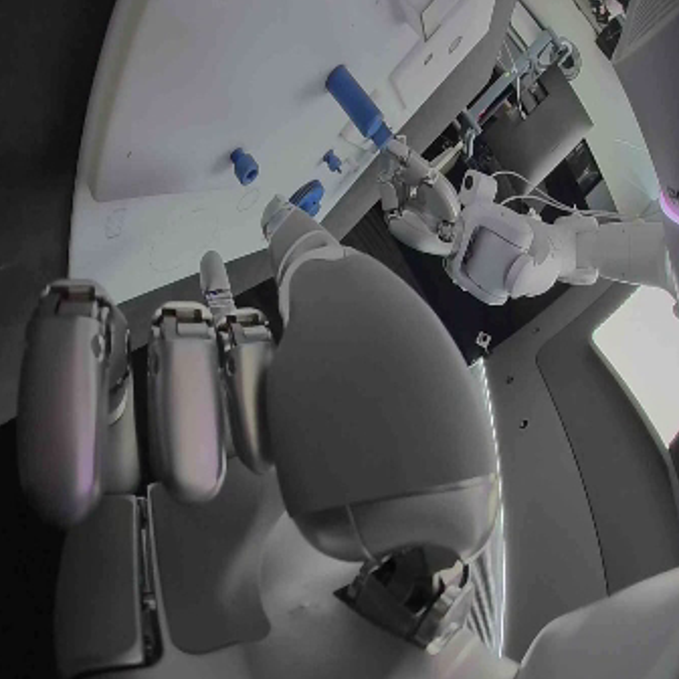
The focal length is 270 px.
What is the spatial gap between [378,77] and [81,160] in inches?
8.94

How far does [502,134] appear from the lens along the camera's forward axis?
1.30 metres

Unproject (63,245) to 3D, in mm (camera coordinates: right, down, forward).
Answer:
(-144, -35, 90)

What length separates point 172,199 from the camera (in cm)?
13.1

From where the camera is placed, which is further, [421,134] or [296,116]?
[421,134]

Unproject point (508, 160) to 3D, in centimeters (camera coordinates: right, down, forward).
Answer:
(102.3, -77.3, 130.3)

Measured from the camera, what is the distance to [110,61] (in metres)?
0.05

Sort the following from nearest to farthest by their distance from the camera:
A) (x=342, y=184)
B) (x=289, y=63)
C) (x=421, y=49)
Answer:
(x=289, y=63) < (x=421, y=49) < (x=342, y=184)

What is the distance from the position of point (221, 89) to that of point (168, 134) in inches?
1.06

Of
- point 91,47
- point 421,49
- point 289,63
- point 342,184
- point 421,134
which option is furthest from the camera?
point 421,134

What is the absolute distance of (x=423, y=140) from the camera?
0.54 metres

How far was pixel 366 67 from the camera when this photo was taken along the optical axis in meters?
0.16

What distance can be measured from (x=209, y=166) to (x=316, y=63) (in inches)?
2.90

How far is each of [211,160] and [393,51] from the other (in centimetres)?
16.8

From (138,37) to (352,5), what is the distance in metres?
0.11

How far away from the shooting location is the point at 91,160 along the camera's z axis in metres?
0.07

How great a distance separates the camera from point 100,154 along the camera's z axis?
2.47 inches

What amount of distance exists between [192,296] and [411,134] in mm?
425

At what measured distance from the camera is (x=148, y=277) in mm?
174

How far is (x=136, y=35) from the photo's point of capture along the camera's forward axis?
0.04 meters

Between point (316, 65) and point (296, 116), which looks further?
point (296, 116)

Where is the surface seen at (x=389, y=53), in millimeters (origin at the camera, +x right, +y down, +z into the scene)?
(49, -178, 168)

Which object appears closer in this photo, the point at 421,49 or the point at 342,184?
the point at 421,49
